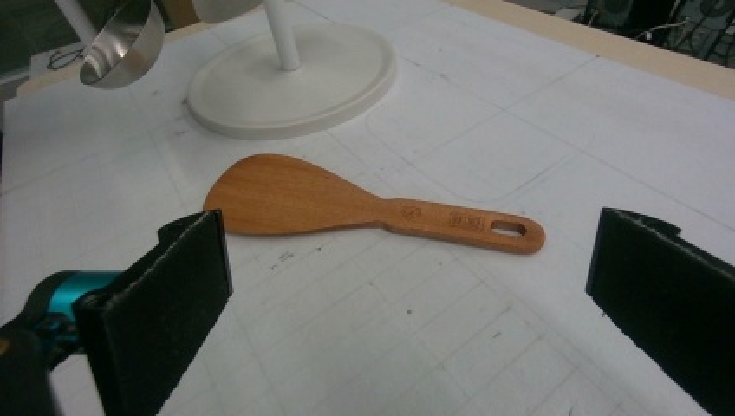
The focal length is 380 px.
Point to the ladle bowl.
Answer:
(122, 42)

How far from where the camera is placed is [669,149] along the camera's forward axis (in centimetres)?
25.8

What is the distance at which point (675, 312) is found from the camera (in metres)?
0.070

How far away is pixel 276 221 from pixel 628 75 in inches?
12.65

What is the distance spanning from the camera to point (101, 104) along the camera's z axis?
396 mm

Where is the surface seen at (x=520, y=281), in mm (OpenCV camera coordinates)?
(83, 40, 203)

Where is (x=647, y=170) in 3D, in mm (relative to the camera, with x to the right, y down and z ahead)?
(185, -24, 247)

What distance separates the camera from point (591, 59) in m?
0.348

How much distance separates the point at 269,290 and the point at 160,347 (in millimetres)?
154

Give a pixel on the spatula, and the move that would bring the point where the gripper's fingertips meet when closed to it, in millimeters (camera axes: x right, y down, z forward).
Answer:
[347,208], offset (-22, -6, 131)

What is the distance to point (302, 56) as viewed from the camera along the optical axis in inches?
15.39

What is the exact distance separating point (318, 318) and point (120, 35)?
30.7cm

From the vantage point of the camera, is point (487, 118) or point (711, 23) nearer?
point (487, 118)

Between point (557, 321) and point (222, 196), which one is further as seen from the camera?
point (222, 196)

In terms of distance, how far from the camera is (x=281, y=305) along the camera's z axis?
0.687 feet

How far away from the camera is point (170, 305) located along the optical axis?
7.0 centimetres

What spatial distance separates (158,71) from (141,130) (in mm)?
123

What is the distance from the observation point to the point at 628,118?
285mm

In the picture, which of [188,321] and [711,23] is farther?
[711,23]
